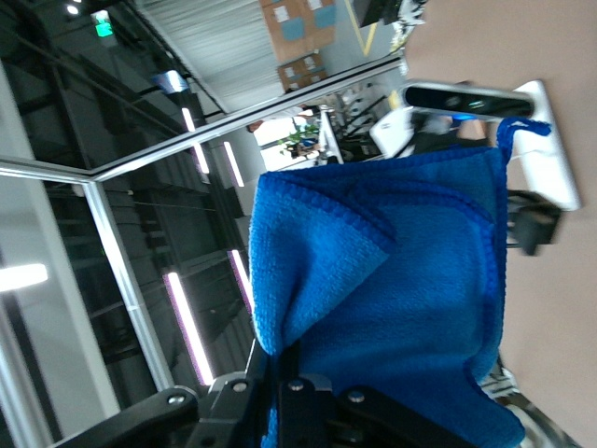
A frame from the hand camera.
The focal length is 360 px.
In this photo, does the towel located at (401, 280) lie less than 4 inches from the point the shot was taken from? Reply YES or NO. NO
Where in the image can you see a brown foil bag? I can't answer that: there isn't a brown foil bag in the photo.
